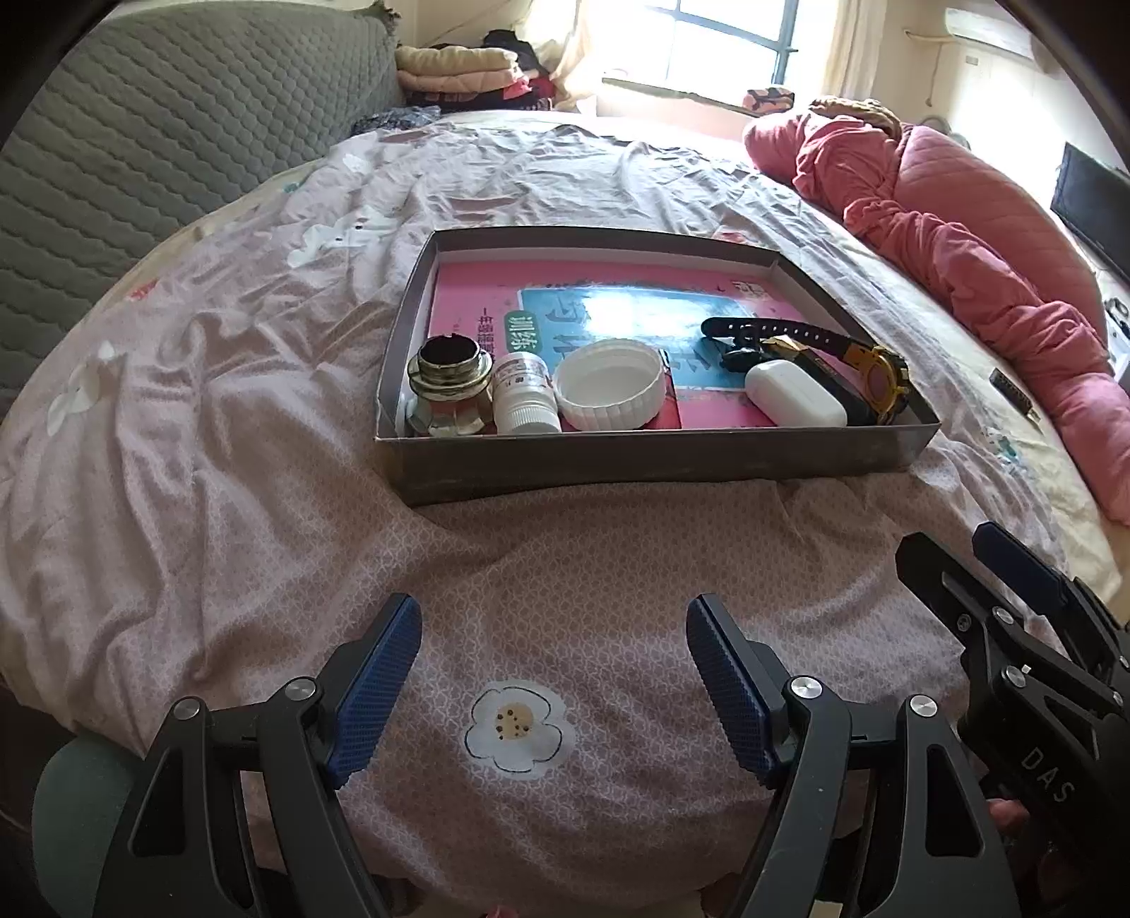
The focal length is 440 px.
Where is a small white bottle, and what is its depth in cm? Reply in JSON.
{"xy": [522, 392], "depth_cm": 17.1}
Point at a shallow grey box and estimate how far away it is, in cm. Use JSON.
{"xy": [656, 463], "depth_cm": 17.0}
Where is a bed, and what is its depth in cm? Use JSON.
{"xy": [211, 423], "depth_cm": 18.5}
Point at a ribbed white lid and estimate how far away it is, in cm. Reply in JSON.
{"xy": [610, 385], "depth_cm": 19.0}
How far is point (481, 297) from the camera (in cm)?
26.6
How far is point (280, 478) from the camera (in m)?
0.166
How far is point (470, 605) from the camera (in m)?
0.147
